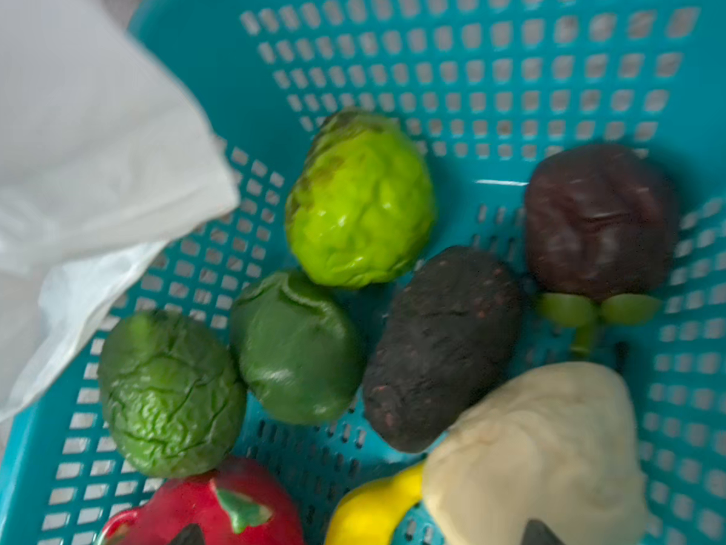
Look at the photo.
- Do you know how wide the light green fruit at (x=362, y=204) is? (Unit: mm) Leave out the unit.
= 61
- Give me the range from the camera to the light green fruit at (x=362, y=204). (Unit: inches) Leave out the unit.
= 6.5
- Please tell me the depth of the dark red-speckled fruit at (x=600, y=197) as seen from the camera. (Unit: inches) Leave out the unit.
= 5.5
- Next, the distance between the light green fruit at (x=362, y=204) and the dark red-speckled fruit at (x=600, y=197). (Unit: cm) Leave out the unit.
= 8.6
